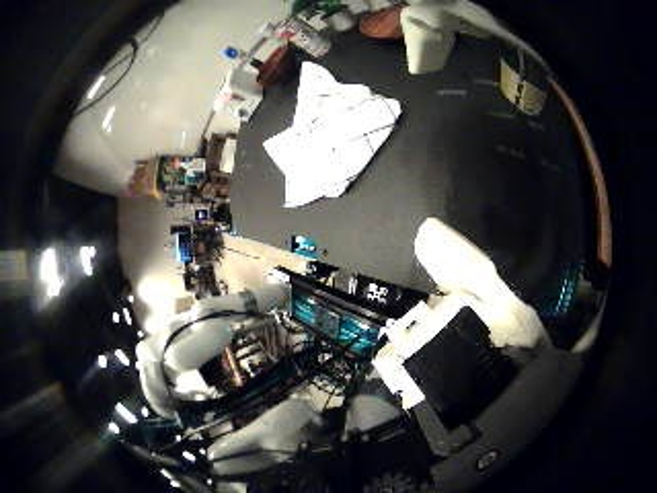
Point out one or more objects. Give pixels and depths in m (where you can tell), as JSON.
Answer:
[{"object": "crumpled white cloth", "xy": [329, 134]}, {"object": "dark table", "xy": [442, 175], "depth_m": 0.176}]

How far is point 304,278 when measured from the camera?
51.7cm

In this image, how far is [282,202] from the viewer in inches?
16.17

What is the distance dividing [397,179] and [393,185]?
1.2cm

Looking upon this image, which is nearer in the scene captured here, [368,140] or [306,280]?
[368,140]

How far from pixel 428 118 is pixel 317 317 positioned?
55.4 centimetres

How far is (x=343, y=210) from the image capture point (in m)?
0.29

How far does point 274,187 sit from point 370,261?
1.153ft

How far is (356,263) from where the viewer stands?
10.99 inches

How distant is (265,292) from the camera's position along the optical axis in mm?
498

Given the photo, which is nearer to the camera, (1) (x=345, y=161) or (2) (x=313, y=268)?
(1) (x=345, y=161)

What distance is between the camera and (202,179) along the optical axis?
45.98 inches

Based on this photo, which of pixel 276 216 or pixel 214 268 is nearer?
pixel 276 216

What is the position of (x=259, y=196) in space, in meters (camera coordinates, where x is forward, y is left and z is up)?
(0.496, 0.232, 0.162)

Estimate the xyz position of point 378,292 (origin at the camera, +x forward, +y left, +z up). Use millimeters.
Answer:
(384, -134, -129)

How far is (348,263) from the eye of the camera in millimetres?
291

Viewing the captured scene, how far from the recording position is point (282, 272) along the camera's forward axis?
0.56m
